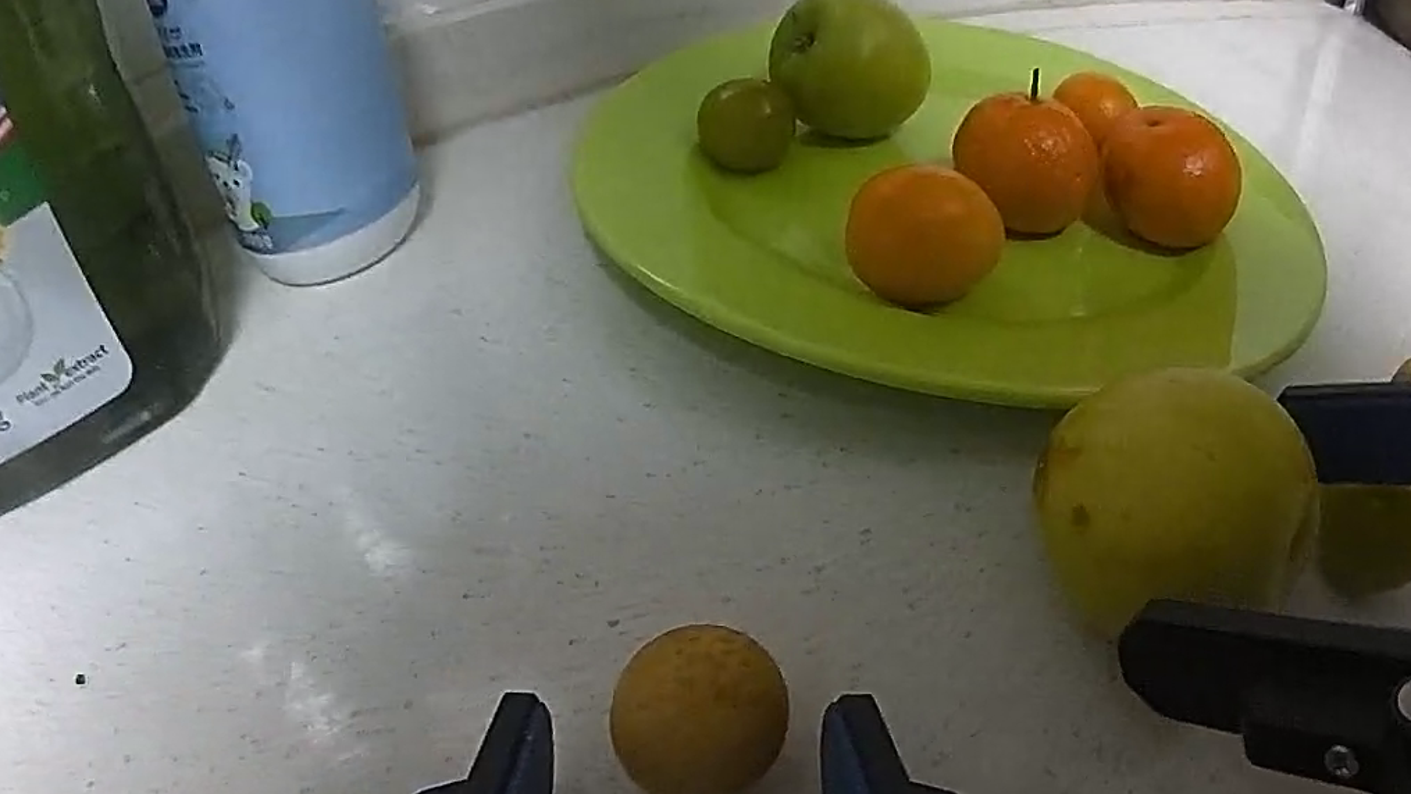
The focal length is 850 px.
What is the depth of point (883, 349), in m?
0.164
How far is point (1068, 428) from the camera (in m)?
0.127
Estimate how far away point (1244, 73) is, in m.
0.323
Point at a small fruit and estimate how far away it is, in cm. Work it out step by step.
Location: (699, 718)
Endpoints: (626, 773), (772, 657)
Size in pixels = sqrt((772 - 626)**2 + (773 - 657)**2) = 186 px
Real size ~ 2.7 cm
Distance from the camera = focal length * real size / size in pixels = 850 * 2.7 / 186 = 12.3 cm
